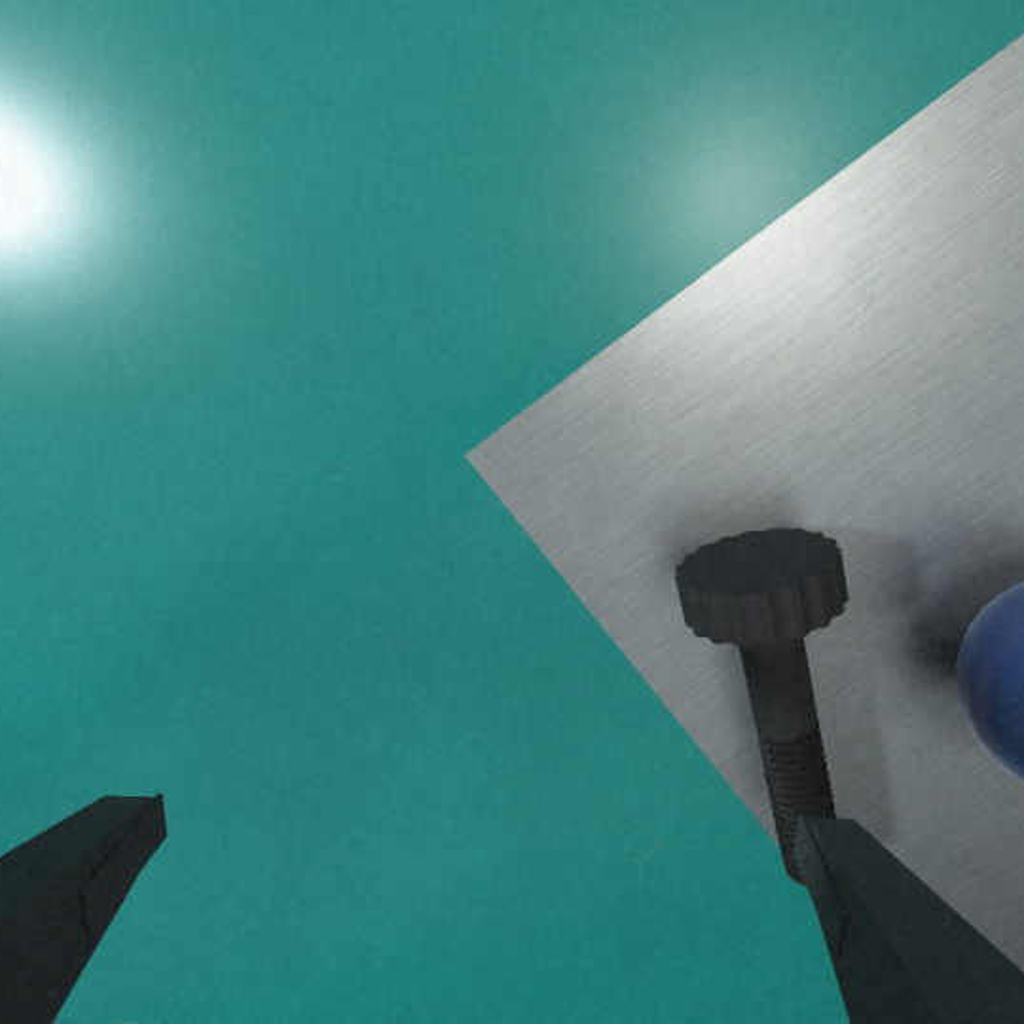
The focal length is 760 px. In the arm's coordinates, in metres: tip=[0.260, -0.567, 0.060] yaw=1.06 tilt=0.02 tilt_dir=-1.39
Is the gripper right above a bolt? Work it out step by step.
Bolt: pixel (772, 607)
Spot straight below the gripper: (536, 540)
Error right in the picture: about 0.066 m
Error up in the picture: about 0.000 m
Picture right, in the arm's axes = (cos(yaw), sin(yaw)) = (cos(1.06), sin(1.06)) = (0.489, 0.872)
Picture up, in the arm's axes = (-sin(yaw), cos(yaw)) = (-0.872, 0.489)
Move = error right * picture right + error up * picture up = 0.066 * (0.489, 0.872) + 0.000 * (-0.872, 0.489) = (0.032, 0.058) m
New position = tip + move = (0.260, -0.567) + (0.032, 0.058) = (0.292, -0.509) m
Distance to move = sqrt(0.032^2 + 0.058^2) = 0.066 m
Lined up (within 0.02 m)? 0.066 >= 0.02, so no
